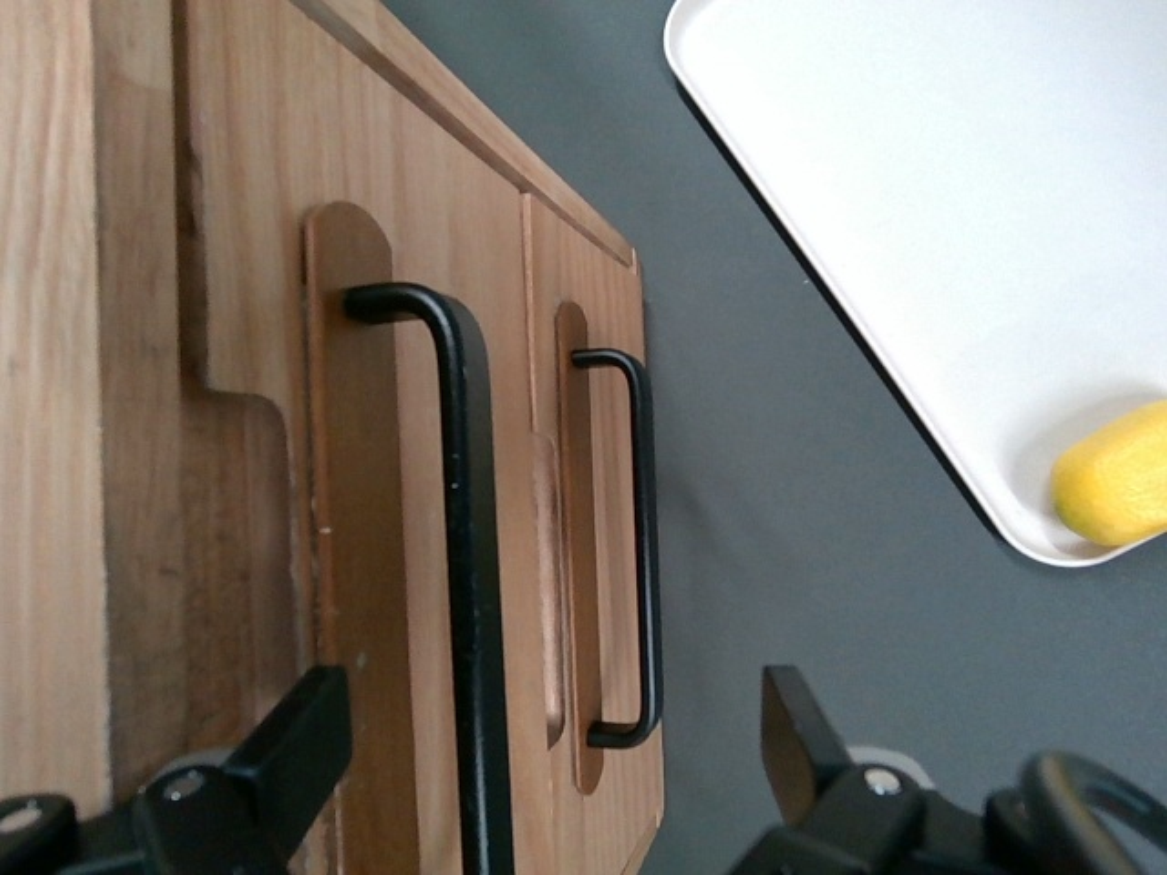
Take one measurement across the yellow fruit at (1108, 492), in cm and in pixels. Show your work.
Physical size ≈ 5.6 cm
Endpoints: (1108, 423), (1108, 547)
Size in pixels = 547 − 423 = 124 px
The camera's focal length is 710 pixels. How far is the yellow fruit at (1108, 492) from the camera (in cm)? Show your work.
Depth = focal length × physical size / size in pixels = 710 × 5.6 / 124 = 32.1 cm
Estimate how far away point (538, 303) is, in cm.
27.7
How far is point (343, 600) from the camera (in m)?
0.154
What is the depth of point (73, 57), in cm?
11.3
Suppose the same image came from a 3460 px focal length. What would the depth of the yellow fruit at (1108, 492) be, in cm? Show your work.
Depth = focal length × physical size / size in pixels = 3460 × 5.6 / 124 = 156.3 cm
